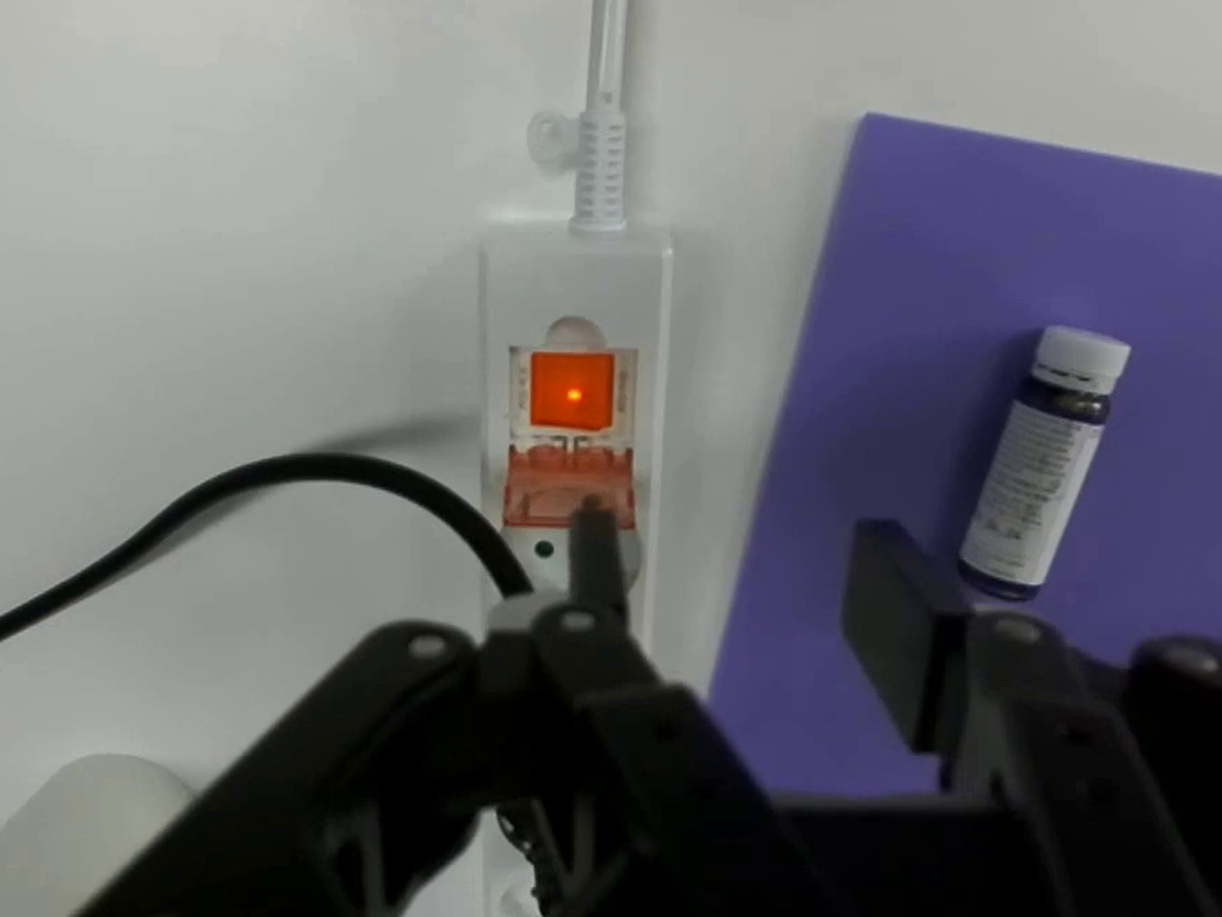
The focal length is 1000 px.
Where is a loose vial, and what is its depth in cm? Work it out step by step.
Pixel: (1034, 481)
Edge pixels: (994, 592), (1088, 332)
Span in pixels = √((1088 - 994)² + (592 - 332)²) = 276 px
Real span ≈ 7.9 cm
Distance from the camera = focal length × real span / span in pixels = 1000 × 7.9 / 276 = 28.6 cm
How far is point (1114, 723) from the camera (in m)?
0.10
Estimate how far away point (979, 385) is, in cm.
29.8
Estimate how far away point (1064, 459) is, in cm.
28.1
